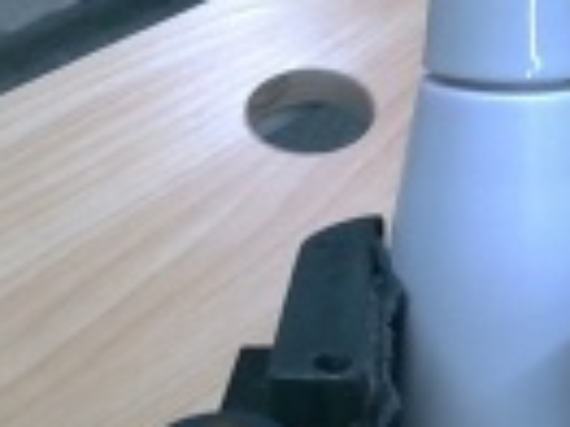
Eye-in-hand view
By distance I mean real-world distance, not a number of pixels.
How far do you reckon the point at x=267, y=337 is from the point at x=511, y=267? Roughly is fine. 21 cm
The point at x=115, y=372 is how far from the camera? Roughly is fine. 29 cm
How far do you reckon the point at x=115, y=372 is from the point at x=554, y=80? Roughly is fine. 22 cm
